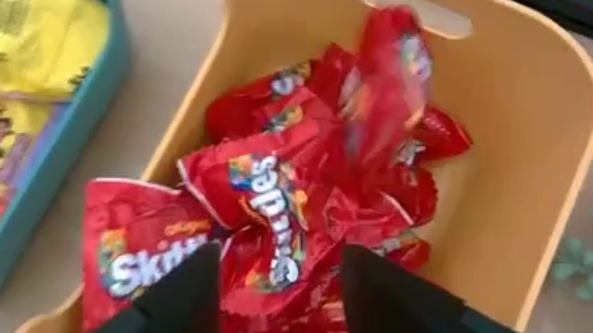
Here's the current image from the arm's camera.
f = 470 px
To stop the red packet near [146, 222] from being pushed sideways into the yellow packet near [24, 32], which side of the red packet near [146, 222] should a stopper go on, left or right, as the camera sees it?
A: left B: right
A
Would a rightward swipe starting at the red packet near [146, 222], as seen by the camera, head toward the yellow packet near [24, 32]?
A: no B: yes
A
